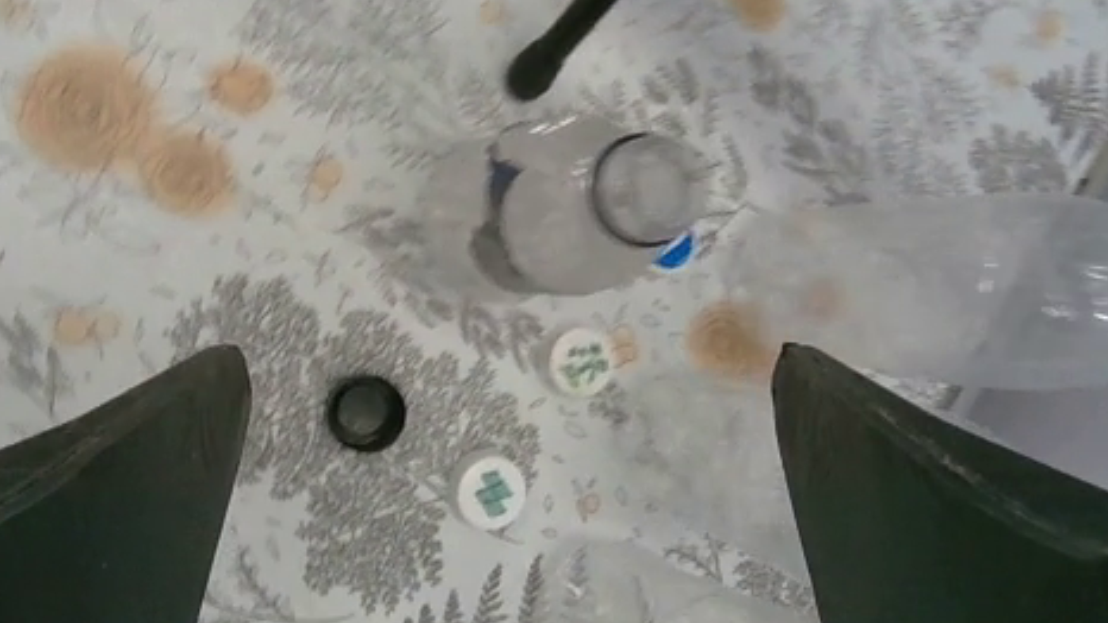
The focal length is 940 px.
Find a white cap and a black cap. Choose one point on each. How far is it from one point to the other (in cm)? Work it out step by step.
White cap: at (488, 486), depth: about 37.7 cm
Black cap: at (367, 412), depth: about 36.2 cm
Gap across the image: about 5.7 cm
Depth gap = 37.7 - 36.2 = 1.5 cm
Straight-line distance = sqrt(gap across the image^2 + depth gap^2) = sqrt(5.7^2 + 1.5^2) = 5.9 cm
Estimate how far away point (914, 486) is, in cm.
9.6
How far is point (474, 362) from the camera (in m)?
0.379
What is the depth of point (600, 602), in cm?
37.3
